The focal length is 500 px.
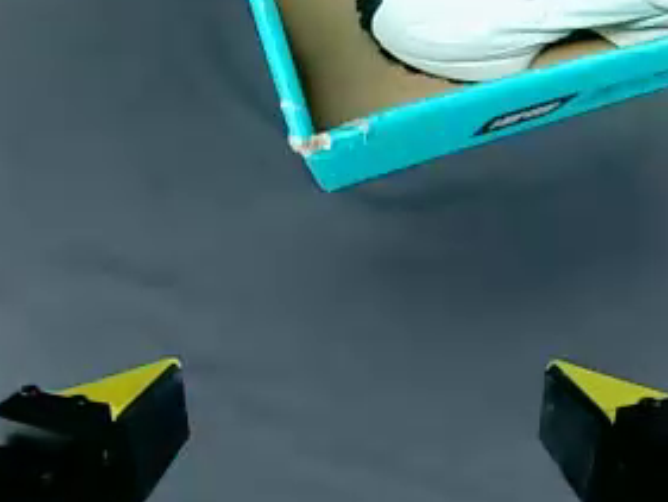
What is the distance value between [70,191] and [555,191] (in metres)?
0.36

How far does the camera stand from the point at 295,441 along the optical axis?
1.124 feet

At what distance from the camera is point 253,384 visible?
34.3cm

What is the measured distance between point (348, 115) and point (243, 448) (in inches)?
9.86

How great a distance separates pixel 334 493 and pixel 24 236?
1.014ft

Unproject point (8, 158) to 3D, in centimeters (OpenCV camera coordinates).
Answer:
(-27.3, -6.8, 34.8)

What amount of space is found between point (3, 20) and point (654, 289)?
1.987 feet

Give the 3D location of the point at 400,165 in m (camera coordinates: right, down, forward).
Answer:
(0.044, -0.056, 0.322)

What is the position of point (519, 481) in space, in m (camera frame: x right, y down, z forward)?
(0.138, 0.182, 0.338)

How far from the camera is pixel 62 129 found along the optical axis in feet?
1.14

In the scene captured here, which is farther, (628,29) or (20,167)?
(20,167)

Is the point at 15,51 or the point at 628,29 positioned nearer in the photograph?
the point at 628,29

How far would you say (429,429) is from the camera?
1.115ft

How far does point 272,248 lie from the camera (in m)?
0.34

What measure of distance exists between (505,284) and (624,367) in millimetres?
125

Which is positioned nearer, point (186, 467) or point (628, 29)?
point (628, 29)

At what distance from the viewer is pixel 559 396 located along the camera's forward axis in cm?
10.2

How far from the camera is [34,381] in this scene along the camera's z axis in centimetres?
34.9

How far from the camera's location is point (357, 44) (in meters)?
0.33

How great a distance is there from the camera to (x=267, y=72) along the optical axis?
341mm

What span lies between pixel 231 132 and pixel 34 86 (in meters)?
0.19
